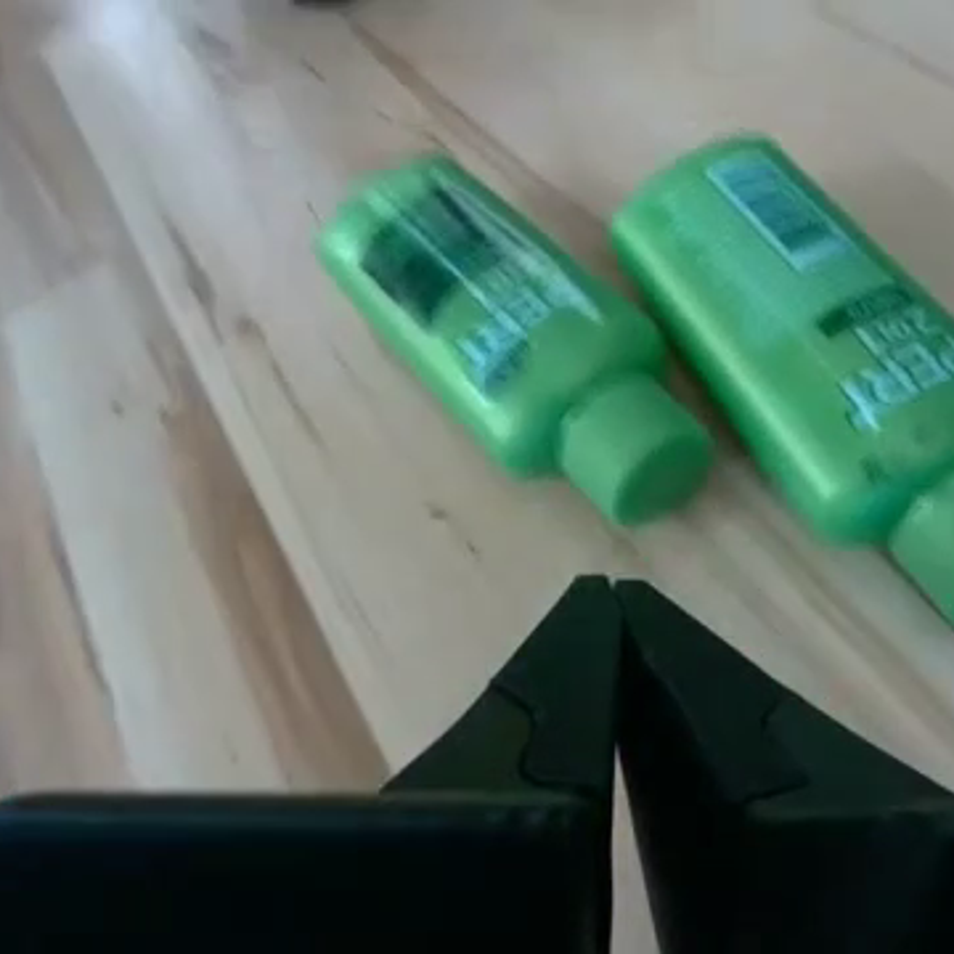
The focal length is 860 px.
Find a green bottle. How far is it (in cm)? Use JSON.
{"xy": [878, 409], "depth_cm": 12.5}
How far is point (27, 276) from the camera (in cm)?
24.7
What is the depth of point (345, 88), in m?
0.251
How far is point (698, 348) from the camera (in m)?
0.149
